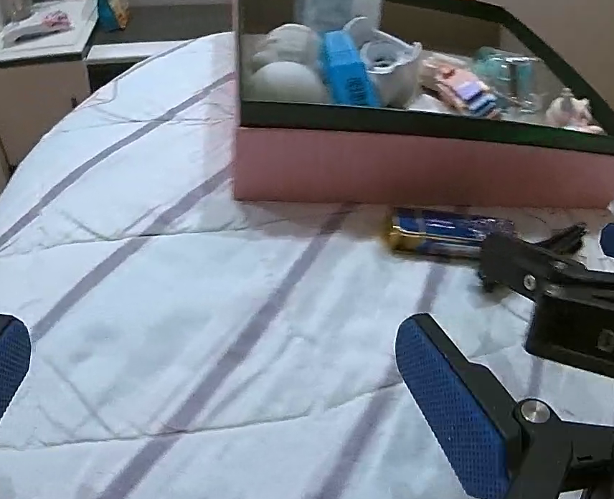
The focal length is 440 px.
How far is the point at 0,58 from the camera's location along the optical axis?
80.7 cm

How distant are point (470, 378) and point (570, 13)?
2.056 m

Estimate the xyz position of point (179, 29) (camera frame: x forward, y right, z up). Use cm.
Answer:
(103.6, -32.3, 58.5)

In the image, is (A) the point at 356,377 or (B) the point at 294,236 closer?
(A) the point at 356,377

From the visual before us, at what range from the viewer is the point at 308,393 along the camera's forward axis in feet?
0.546

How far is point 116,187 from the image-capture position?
8.56 inches

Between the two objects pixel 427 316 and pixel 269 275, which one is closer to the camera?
pixel 427 316

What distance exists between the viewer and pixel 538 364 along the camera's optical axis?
7.50 inches

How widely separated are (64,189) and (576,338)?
0.787 feet

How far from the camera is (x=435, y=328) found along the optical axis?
10.9 centimetres

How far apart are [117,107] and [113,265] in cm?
13.6

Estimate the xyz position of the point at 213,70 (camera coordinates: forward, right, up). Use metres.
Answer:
(0.314, -0.069, 0.137)

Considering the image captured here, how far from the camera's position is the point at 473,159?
0.232 metres

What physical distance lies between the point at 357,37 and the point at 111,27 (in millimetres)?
1007

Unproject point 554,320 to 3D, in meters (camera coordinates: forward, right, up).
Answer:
(0.116, 0.075, -0.023)

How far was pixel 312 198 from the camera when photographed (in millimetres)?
239

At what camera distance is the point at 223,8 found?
1.177m

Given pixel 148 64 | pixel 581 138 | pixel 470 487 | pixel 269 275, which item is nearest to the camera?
pixel 470 487

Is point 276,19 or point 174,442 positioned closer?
point 174,442

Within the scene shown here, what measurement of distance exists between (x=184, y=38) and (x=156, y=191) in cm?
96.0

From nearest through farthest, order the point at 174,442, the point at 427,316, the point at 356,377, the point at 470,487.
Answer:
the point at 470,487 → the point at 427,316 → the point at 174,442 → the point at 356,377

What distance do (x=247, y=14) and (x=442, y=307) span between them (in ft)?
0.994

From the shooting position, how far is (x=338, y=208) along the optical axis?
0.237 meters
